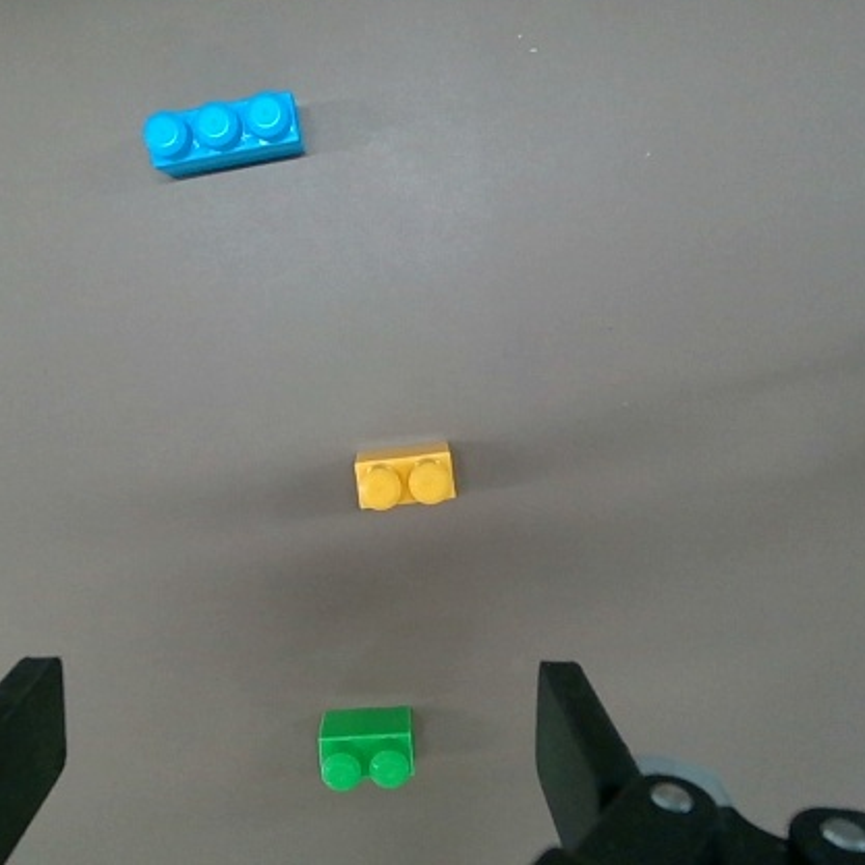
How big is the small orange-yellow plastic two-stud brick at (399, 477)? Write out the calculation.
Real span ≈ 6.0 cm
Opposite edges: (358, 482), (453, 471)
Span in pixels = √((453 - 358)² + (482 - 471)²) = 96 px
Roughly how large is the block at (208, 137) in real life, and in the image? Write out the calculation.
Real span ≈ 9.5 cm
Opposite edges: (147, 150), (298, 119)
Span in pixels = √((298 - 147)² + (150 - 119)²) = 154 px
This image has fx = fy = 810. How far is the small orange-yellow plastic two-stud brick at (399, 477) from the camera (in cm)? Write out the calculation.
Depth = focal length · real span / span in pixels = 810 · 6.0 / 96 = 50.6 cm
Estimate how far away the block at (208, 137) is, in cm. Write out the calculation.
Depth = focal length · real span / span in pixels = 810 · 9.5 / 154 = 50.0 cm
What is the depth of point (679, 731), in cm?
56.8
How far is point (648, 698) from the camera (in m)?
0.566
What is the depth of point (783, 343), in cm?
53.8
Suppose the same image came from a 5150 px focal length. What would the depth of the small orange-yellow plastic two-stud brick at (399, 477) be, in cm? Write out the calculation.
Depth = focal length · real span / span in pixels = 5150 · 6.0 / 96 = 321.9 cm
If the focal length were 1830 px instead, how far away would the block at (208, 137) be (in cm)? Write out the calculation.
Depth = focal length · real span / span in pixels = 1830 · 9.5 / 154 = 112.9 cm
